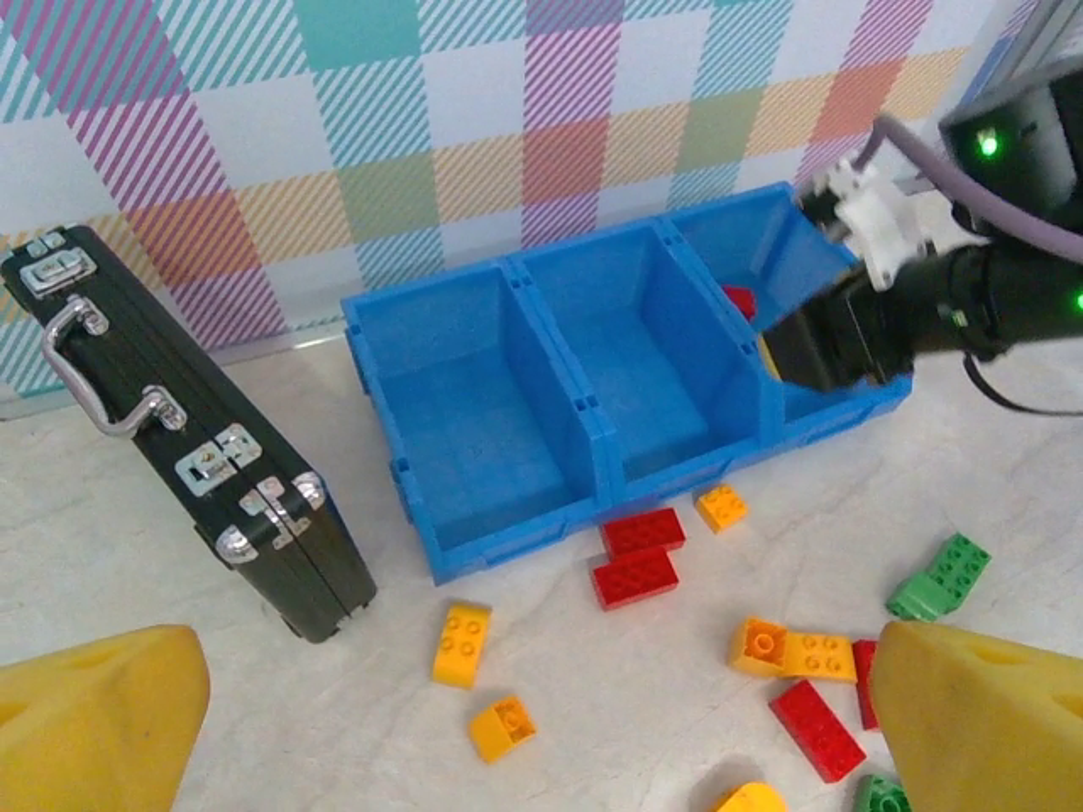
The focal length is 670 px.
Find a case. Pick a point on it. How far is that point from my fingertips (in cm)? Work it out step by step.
Where the fingertips would meet: at (537, 659), depth ≈ 9.3 cm
Case: at (280, 567), depth ≈ 37.8 cm
Ahead = object depth − fingertip depth = 37.8 − 9.3 = 28.5 cm
Right of the fingertips ≈ -14.5 cm
Down from the fingertips ≈ 5.6 cm
Total distance = √(ahead² + right² + down²) = √(28.5² + (-14.5)² + 5.6²) = 32.5 cm
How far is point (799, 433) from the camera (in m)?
0.58
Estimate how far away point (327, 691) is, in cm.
50.1
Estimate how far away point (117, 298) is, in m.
0.42
